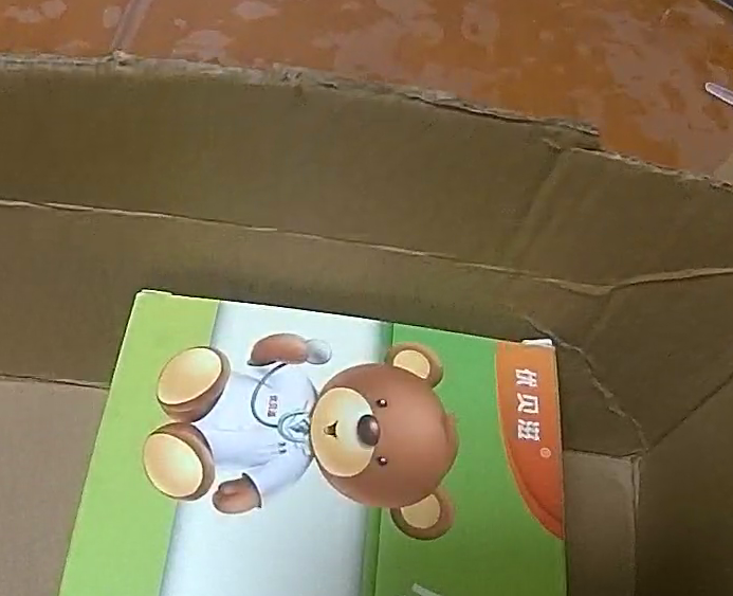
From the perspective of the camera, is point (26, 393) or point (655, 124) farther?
point (655, 124)

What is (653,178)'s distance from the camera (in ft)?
0.418

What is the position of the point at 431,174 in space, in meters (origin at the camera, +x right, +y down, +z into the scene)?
(0.011, -0.021, 0.130)

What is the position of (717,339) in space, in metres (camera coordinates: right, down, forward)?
(0.075, 0.006, 0.156)

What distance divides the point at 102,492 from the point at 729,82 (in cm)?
31.9

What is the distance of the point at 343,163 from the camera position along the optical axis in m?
0.130

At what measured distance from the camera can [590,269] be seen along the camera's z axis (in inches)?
5.71

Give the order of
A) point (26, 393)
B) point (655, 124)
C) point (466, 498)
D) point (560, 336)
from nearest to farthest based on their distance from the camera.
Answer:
point (466, 498), point (560, 336), point (26, 393), point (655, 124)

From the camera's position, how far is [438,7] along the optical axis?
0.310 metres

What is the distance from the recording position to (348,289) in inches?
5.77

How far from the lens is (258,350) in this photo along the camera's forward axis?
0.138m

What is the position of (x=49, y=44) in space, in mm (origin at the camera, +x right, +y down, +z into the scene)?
(-116, -99, 270)

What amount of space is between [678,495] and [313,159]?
4.76 inches

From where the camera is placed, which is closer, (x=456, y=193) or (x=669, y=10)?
(x=456, y=193)

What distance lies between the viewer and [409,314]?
5.97 inches

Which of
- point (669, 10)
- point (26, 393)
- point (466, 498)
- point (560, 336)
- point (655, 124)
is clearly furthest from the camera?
point (669, 10)

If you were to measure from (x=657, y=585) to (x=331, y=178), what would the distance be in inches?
5.03

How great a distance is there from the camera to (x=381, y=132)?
126mm

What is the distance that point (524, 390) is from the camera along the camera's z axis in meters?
0.141

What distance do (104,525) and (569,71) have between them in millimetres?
256

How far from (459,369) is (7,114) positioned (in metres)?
0.092

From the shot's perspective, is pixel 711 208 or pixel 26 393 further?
pixel 26 393

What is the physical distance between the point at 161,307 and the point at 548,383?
0.237 feet
